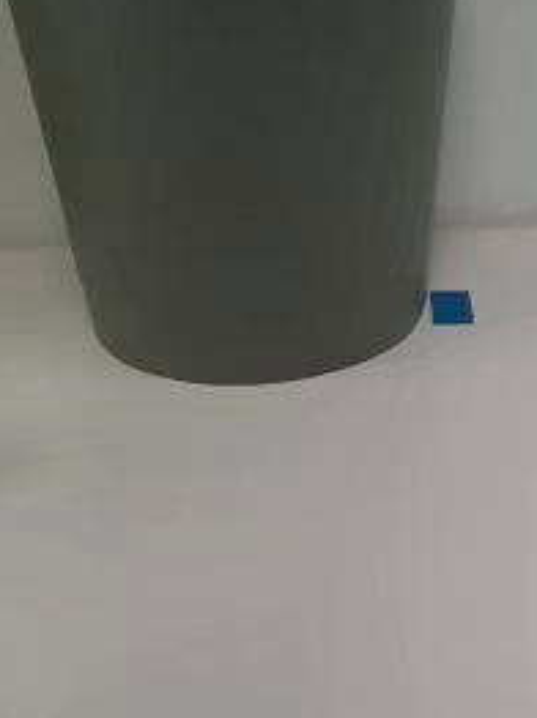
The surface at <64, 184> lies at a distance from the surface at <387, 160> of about 13 cm.
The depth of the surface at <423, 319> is 50 cm.
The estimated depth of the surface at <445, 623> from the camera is 31 cm.
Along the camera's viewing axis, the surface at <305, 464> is 39 cm out.
